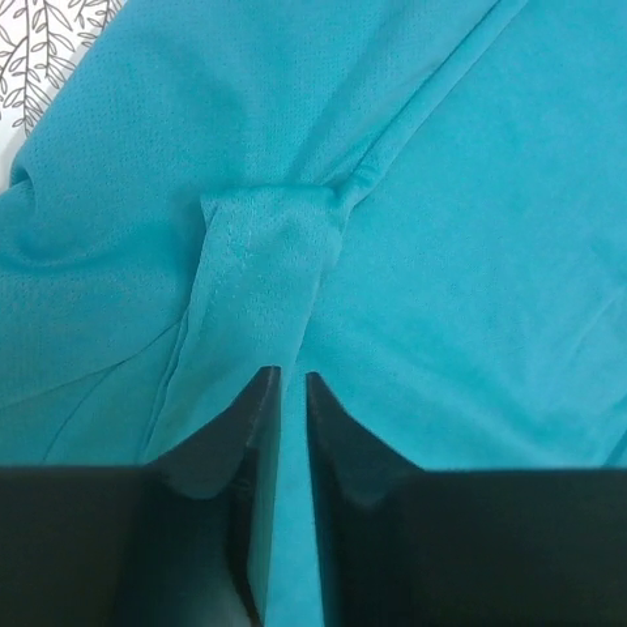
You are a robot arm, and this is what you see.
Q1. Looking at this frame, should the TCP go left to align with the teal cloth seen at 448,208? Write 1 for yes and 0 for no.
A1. 0

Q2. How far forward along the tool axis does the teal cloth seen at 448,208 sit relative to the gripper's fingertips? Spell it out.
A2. nine centimetres

